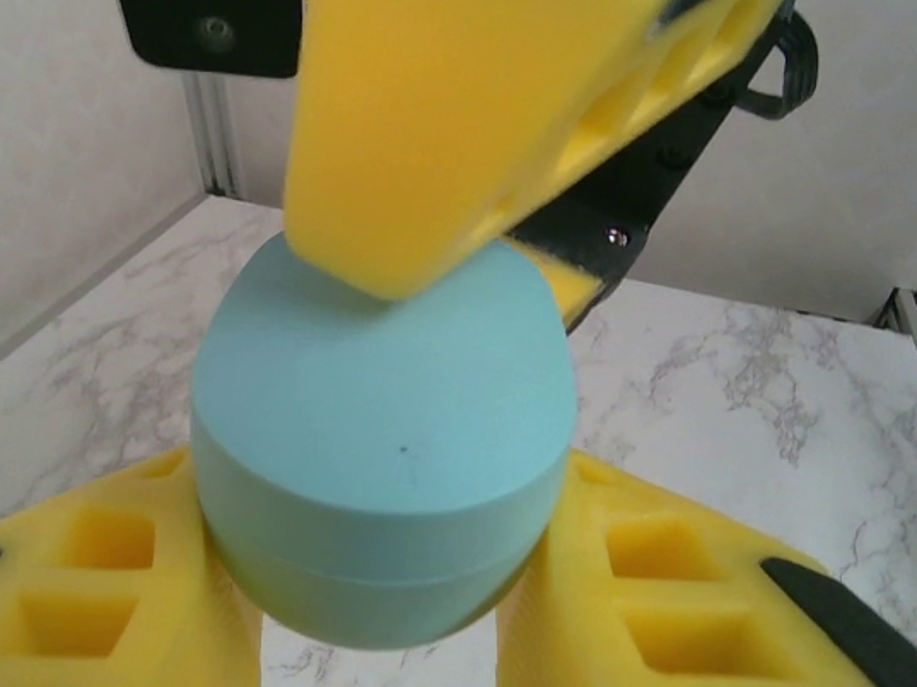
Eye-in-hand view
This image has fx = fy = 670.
What's the teal case's width? About 3.5 centimeters, judging by the image.
